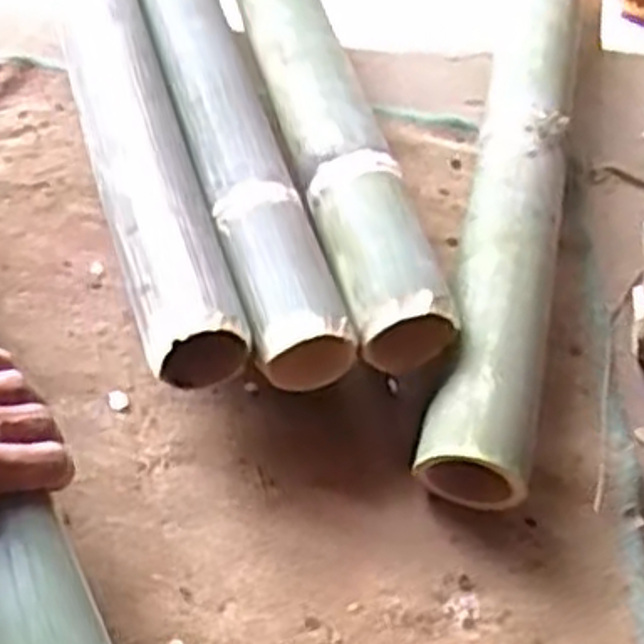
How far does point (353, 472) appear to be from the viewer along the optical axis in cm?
67.3

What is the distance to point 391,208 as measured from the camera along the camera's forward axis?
69.8cm

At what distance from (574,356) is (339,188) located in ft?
0.670

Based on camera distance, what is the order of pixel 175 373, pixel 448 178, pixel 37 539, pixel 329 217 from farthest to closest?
pixel 448 178
pixel 329 217
pixel 175 373
pixel 37 539

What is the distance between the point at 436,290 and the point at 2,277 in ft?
0.986

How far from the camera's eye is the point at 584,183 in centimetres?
84.2

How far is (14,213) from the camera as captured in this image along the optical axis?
73.9 cm

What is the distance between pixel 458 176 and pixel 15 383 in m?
0.419

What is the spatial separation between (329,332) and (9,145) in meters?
0.315

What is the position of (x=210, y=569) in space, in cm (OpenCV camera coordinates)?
(-6.7, 14.8, 62.1)

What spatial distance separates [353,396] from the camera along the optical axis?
70.1 centimetres

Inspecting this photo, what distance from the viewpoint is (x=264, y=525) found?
64.1 centimetres

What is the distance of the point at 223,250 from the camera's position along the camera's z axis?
680 millimetres

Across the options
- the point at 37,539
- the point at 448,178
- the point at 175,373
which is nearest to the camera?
the point at 37,539

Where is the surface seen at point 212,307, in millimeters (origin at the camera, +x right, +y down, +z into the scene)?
(-66, -9, 618)

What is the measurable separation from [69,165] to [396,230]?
264 mm

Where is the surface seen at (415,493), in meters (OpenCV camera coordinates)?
(0.059, 0.110, 0.673)

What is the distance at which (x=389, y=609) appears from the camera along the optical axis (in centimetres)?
62.8

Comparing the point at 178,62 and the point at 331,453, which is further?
the point at 178,62

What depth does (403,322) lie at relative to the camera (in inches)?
25.72

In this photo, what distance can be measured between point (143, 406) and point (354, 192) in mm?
204

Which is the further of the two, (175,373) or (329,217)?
(329,217)
